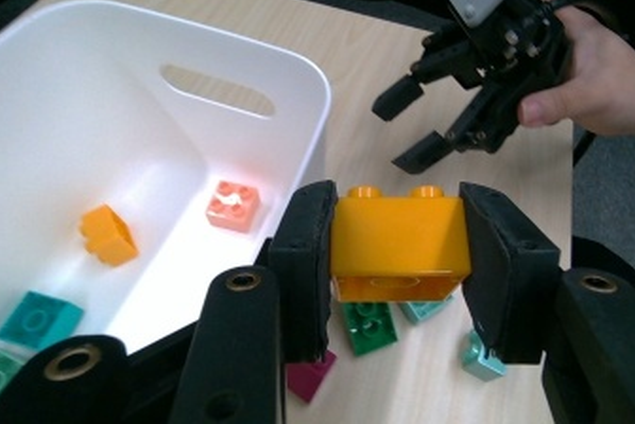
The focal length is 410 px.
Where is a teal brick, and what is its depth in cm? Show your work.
Pixel: (40, 324)
Opposite edges: (32, 349), (47, 296)
Size in pixels = √((47 - 32)² + (349 - 296)²) = 55 px
True size ≈ 3.3 cm
Depth = focal length × true size / size in pixels = 410 × 3.3 / 55 = 24.6 cm
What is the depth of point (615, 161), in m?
1.25
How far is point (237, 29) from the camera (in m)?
0.46
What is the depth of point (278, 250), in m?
0.07
